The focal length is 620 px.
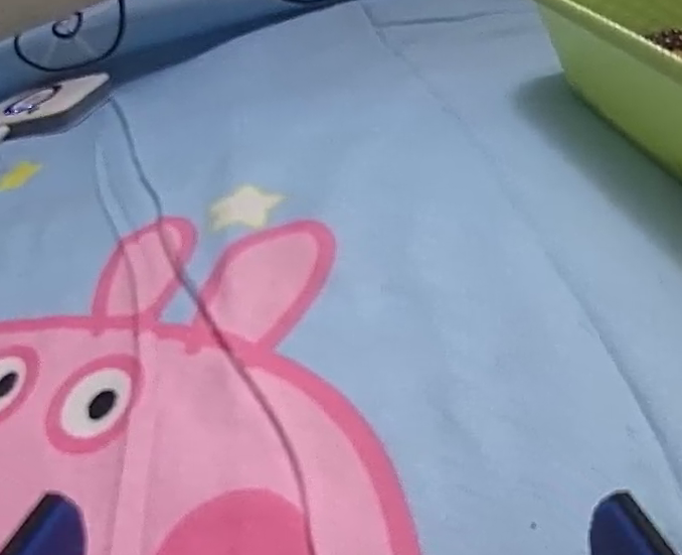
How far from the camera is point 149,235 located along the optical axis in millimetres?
222

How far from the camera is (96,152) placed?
0.286 m

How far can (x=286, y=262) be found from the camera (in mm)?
196

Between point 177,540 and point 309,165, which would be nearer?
point 177,540

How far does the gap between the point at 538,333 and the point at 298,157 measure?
0.125 metres

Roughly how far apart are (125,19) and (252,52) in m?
0.089

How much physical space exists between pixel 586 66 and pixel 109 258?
0.195 m

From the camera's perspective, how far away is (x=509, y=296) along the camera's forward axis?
0.555ft

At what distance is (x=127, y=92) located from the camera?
33.5 centimetres

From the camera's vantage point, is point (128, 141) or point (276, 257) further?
point (128, 141)

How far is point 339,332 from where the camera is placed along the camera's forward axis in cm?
17.0

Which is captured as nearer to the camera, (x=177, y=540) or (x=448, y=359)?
(x=177, y=540)

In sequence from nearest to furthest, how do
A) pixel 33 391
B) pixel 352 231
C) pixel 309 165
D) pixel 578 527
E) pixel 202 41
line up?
1. pixel 578 527
2. pixel 33 391
3. pixel 352 231
4. pixel 309 165
5. pixel 202 41

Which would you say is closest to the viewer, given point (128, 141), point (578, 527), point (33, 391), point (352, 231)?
point (578, 527)

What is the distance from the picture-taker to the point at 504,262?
180mm

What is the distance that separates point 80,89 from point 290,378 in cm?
26.8

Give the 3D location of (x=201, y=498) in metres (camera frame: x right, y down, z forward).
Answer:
(-0.033, 0.052, 0.138)

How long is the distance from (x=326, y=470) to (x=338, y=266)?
0.230 feet

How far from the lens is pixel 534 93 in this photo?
0.258 m

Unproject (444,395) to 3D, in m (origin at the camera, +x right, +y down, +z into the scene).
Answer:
(0.025, 0.028, 0.149)

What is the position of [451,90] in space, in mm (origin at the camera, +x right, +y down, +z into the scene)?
(49, -85, 268)

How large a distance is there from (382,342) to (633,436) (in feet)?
0.227

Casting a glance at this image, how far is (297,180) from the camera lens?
0.230 metres
